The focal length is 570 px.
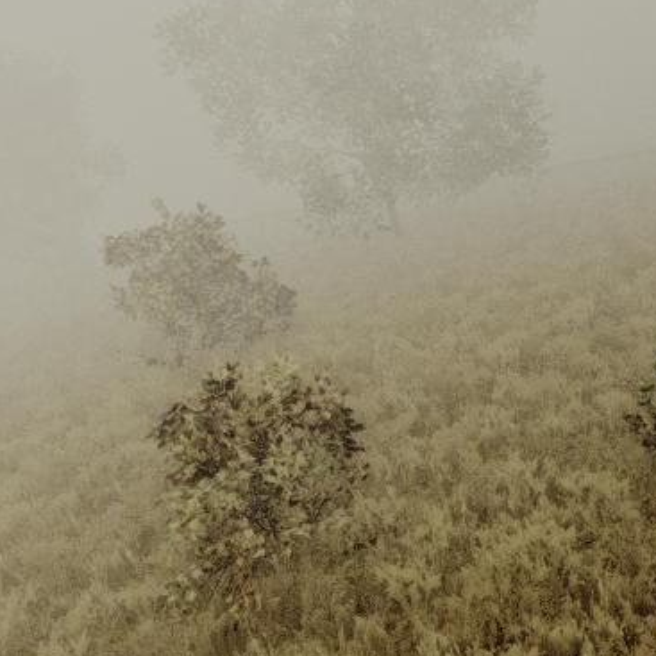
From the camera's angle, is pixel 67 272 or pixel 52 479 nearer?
pixel 52 479

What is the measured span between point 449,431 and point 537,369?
2684mm

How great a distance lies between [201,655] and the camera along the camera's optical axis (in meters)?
5.27

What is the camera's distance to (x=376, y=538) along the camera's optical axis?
18.3 feet

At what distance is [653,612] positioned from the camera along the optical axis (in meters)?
4.79

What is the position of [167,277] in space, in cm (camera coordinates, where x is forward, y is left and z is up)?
(1146, 312, 108)

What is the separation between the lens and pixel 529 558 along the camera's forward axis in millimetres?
5329

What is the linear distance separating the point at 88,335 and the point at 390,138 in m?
10.7

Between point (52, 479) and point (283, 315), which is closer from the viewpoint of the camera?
point (52, 479)

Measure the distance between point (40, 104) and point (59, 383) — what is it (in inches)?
823

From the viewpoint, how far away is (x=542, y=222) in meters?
20.7

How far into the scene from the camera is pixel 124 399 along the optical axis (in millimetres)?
10707

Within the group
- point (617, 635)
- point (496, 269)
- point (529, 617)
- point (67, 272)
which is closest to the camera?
point (617, 635)

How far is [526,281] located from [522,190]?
799 inches

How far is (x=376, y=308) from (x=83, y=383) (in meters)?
6.45

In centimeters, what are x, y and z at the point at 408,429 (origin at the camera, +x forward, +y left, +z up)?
(815, -114, -132)

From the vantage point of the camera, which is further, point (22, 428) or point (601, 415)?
point (22, 428)

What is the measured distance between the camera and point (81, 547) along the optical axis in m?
6.62

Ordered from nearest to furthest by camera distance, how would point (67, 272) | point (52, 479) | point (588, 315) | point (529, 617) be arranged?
point (529, 617) → point (52, 479) → point (588, 315) → point (67, 272)

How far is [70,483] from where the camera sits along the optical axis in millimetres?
8453

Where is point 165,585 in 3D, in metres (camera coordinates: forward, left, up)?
(6.39, 1.60, -2.50)

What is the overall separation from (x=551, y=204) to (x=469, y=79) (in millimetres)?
6772

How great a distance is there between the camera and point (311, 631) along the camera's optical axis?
17.7ft
